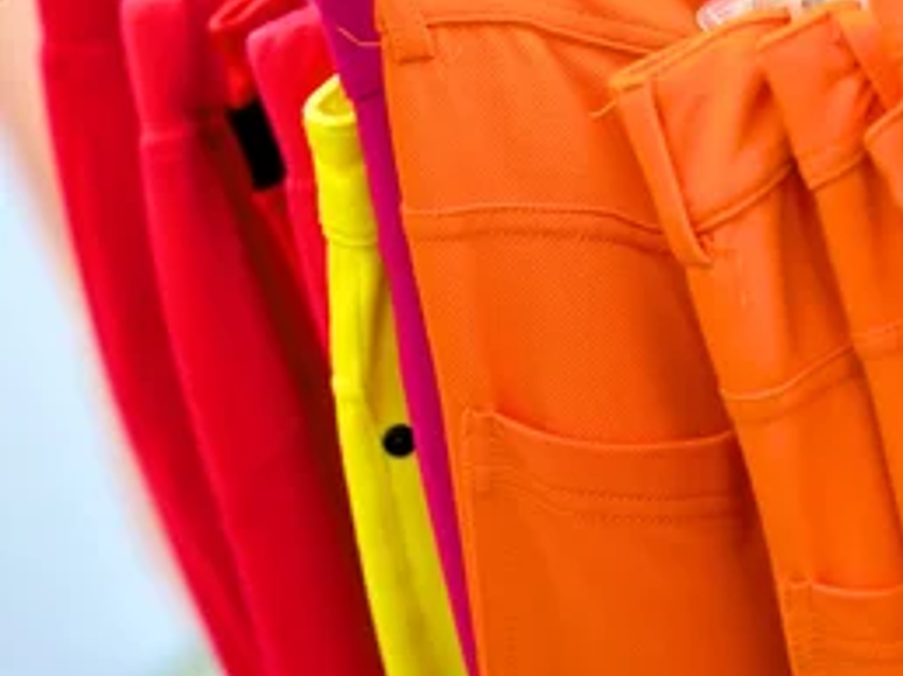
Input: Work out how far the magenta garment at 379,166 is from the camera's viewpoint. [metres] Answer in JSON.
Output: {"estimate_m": 0.918}
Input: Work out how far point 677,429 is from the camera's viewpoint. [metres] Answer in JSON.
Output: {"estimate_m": 0.911}
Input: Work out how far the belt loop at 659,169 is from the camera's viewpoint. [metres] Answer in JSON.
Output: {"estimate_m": 0.839}
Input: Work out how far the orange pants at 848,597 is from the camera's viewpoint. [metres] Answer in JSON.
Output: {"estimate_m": 0.863}
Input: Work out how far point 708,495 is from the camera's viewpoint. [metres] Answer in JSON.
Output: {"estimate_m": 0.909}
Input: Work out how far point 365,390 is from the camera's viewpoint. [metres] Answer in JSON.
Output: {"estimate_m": 0.965}
